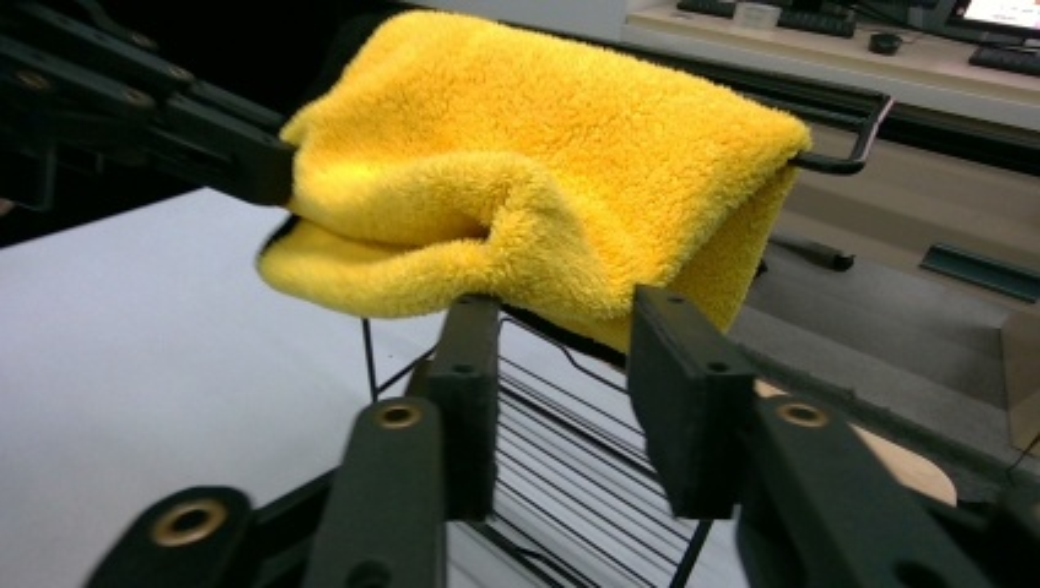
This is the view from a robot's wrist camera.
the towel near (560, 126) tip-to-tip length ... 15.0 cm
